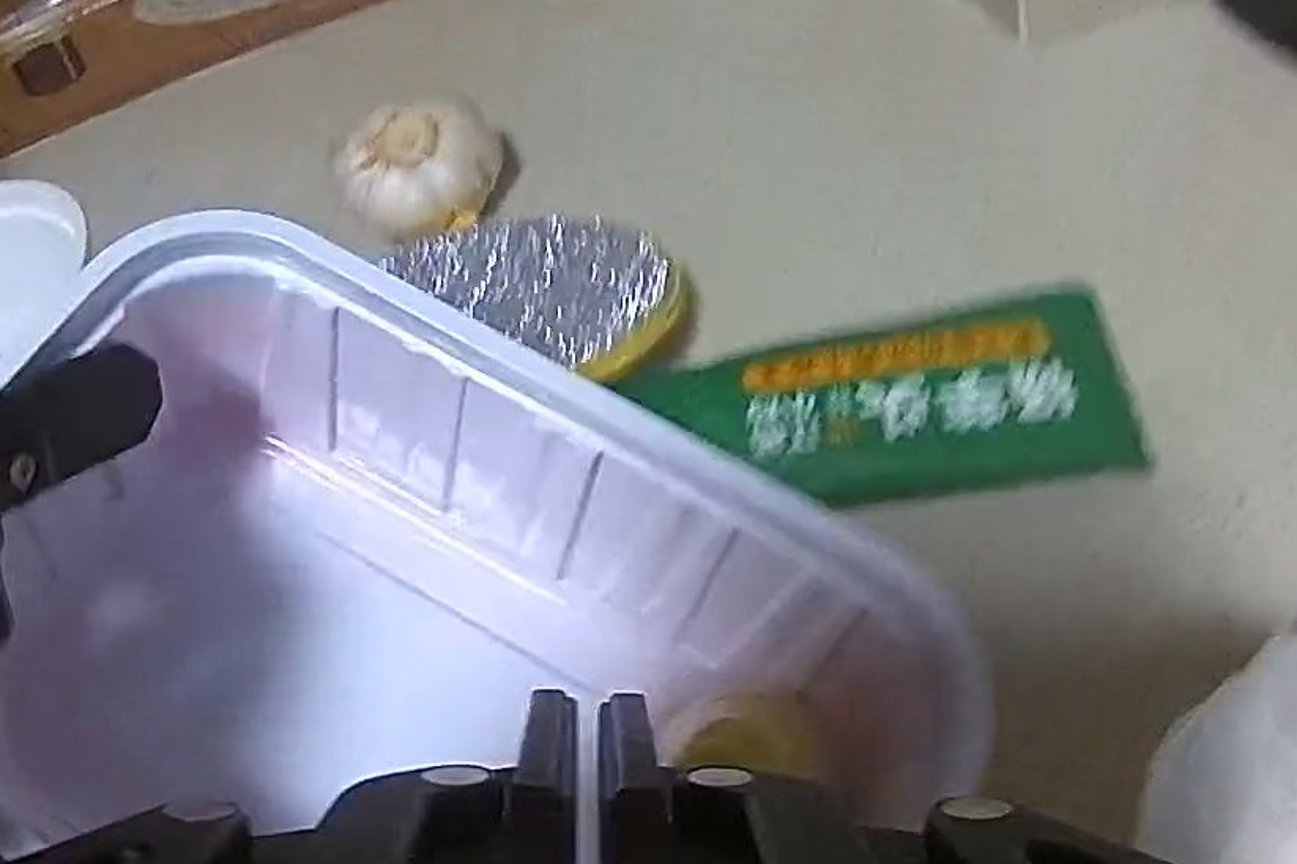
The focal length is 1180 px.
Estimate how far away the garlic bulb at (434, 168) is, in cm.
38.2
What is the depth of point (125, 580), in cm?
18.9
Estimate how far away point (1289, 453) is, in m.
0.250
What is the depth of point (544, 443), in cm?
17.8
